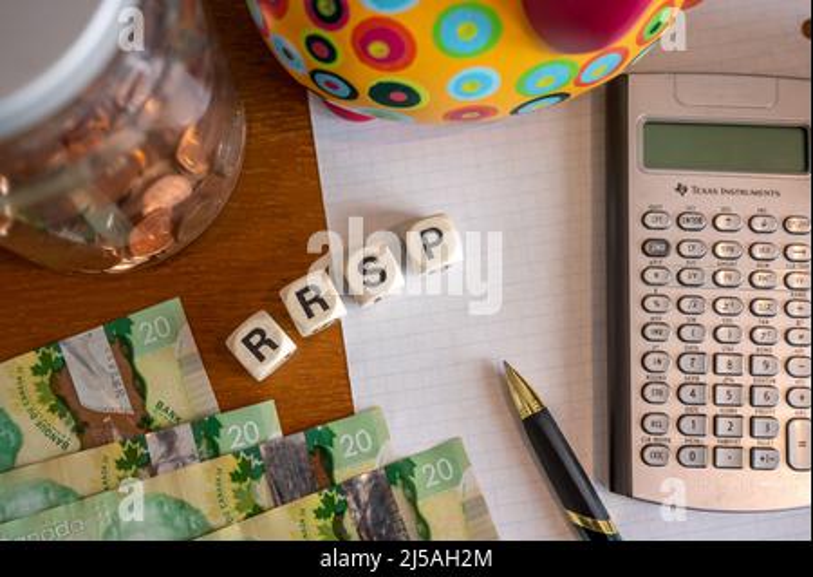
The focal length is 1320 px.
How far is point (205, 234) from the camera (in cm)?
44.9
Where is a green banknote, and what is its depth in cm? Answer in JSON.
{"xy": [383, 505], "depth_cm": 44.6}
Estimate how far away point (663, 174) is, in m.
0.45
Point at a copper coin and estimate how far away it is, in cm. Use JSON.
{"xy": [165, 194], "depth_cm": 43.4}
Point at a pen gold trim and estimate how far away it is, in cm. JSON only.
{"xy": [523, 395], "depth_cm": 44.8}
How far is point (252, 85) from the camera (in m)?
0.46
